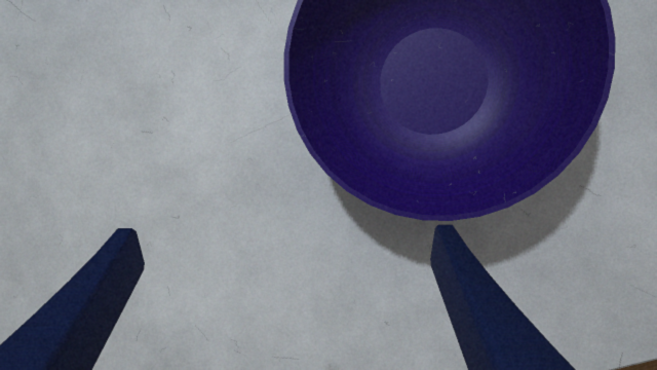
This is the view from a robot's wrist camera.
Input: How much approach distance remains between the fingertips and the surface at 315,313?
A: 16.2 cm
B: 11.4 cm
Output: B
Input: how far left-right is the bowl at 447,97 relative to the hand
A: left 9.6 cm
B: right 9.6 cm
Output: B
Input: Give the along-axis distance from the fingertip plane to the bowl.
A: 2.9 cm
B: 5.2 cm
C: 16.5 cm
D: 9.3 cm
Output: C
Input: Give me the side offset to the surface at 366,179, measured from the fingertips.
A: left 4.0 cm
B: right 4.0 cm
Output: B
Input: Relative to where the hand is now, is the surface at 417,81 left or right?
A: right
B: left
Output: A
Input: Which way, and how far, should the hand shift sideways to be centered on the surface at 315,313?
Output: right 0.7 cm
Input: How much does the wrist need to advance for the fingertips to be even with the surface at 417,81?
A: 7.9 cm
B: 17.4 cm
C: 83.7 cm
D: 38.1 cm
Output: B
